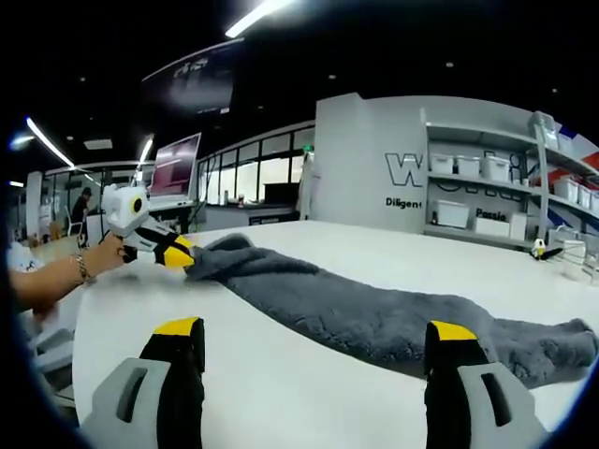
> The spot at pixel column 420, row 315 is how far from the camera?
about 19.2 cm
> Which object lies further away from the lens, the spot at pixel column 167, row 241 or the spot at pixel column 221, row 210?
the spot at pixel column 221, row 210
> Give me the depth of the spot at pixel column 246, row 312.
about 23.6 cm
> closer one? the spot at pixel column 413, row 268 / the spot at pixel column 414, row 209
the spot at pixel column 413, row 268
